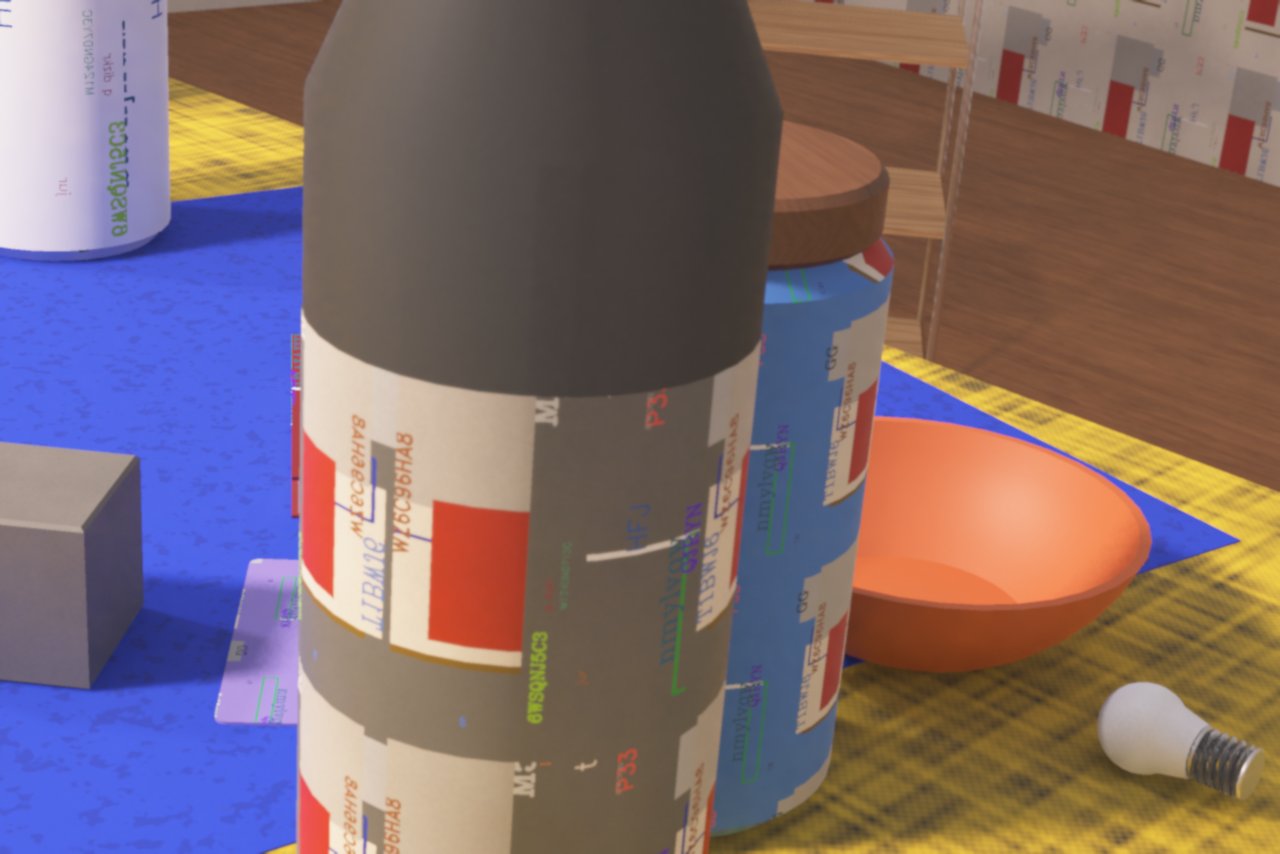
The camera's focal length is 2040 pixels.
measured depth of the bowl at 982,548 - 59.1 cm.
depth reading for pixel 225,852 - 44.5 cm.
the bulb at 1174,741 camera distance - 48.9 cm.
